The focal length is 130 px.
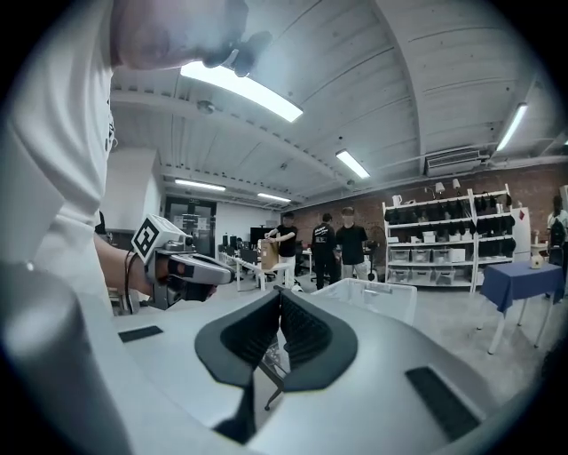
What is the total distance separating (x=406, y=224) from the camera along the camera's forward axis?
237.5cm

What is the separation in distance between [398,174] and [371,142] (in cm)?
189.0

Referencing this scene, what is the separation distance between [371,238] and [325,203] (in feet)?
6.632

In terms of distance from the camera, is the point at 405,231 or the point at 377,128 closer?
the point at 377,128

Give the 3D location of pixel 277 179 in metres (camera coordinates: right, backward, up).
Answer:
(-0.213, -3.822, 1.325)

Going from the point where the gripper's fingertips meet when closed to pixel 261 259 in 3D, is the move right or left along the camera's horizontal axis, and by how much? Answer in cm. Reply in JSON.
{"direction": "left", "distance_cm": 34.0}

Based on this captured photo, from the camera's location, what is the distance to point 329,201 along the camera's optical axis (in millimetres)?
4498

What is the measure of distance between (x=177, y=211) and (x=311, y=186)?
488.8 cm

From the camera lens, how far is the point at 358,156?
250.3 cm

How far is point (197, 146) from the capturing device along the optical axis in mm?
2036

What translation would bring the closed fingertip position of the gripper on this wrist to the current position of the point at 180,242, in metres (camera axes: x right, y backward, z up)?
(-0.194, -0.114, 0.020)

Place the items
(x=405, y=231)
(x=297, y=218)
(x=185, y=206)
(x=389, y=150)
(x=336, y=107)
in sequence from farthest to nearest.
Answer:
(x=297, y=218)
(x=185, y=206)
(x=405, y=231)
(x=389, y=150)
(x=336, y=107)

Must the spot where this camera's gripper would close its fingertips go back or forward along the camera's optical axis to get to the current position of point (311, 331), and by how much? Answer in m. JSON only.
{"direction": "back", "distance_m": 0.046}

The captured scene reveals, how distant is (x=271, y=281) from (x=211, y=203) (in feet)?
12.178

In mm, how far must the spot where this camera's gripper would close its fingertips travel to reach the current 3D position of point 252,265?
2324

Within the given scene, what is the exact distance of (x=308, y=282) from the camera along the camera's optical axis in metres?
3.624

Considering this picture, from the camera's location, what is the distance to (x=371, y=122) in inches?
60.43

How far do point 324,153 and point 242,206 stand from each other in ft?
13.434

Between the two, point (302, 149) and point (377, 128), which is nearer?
point (377, 128)

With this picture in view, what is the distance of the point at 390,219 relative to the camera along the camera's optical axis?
2.661m

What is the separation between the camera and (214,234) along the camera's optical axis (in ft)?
15.969

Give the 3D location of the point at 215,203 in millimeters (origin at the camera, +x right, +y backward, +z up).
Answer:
(-2755, -4951, 837)

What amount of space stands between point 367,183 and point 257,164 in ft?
10.564

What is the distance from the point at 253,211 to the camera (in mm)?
5811

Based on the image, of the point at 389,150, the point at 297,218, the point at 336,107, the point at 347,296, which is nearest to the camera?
the point at 347,296

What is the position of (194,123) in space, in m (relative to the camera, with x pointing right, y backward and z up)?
(-1.348, -1.499, 1.531)

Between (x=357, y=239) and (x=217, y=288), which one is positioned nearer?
(x=357, y=239)
